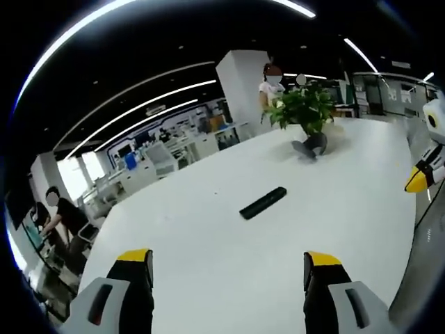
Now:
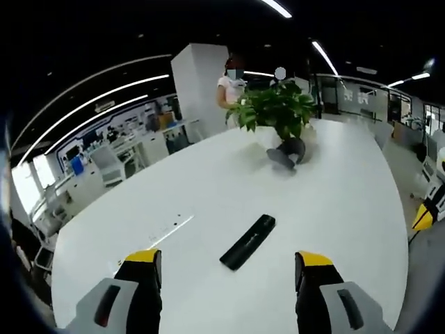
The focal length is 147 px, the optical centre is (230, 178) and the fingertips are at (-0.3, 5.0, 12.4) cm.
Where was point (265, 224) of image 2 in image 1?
[278, 193]
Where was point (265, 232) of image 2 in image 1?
[277, 198]
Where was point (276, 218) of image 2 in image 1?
[289, 191]
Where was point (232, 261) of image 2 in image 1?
[248, 214]
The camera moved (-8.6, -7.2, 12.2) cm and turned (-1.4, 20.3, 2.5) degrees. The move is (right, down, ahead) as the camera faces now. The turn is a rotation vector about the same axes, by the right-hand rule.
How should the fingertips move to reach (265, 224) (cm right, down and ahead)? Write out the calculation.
Match in image 1: (278, 193)
Lens distortion: small
With the camera's turn undone = (278, 193) rotated by (1.4, -20.3, -2.5) degrees = (225, 188)
Parallax in x = 225 - 265 = -40 px
Pixels from centre = 225 - 230 = -5 px
Depth = (focal length * move right - pixels from centre * move ahead) / parallax = (147 * (-8.6) - (-5) * 12.2) / (-40) = (-1264.2 - (-61)) / (-40) = -1203.2 / (-40) = 30.1 cm
Right of the camera ~ 7.6 cm
Down from the camera ~ 9.8 cm
From the fingertips = (right, down, depth) - fingertips = (7.6, 9.8, 30.1) - (-0.3, 5.0, 12.4) = (7.9, 4.8, 17.7) cm
Would closing now pinch that exact spot? no
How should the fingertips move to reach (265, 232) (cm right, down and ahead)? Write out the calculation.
Match in image 1: (277, 198)
Lens distortion: small
With the camera's turn undone = (277, 198) rotated by (1.4, -20.3, -2.5) degrees = (224, 193)
Parallax in x = 224 - 265 = -41 px
Pixels from centre = 224 - 230 = -6 px
Depth = (focal length * move right - pixels from centre * move ahead) / parallax = (147 * (-8.6) - (-6) * 12.2) / (-41) = (-1264.2 - (-73.2)) / (-41) = -1191 / (-41) = 29.0 cm
Right of the camera ~ 7.4 cm
Down from the camera ~ 11.4 cm
From the fingertips = (right, down, depth) - fingertips = (7.4, 11.4, 29.0) - (-0.3, 5.0, 12.4) = (7.7, 6.4, 16.6) cm
Would closing now pinch that exact spot? no
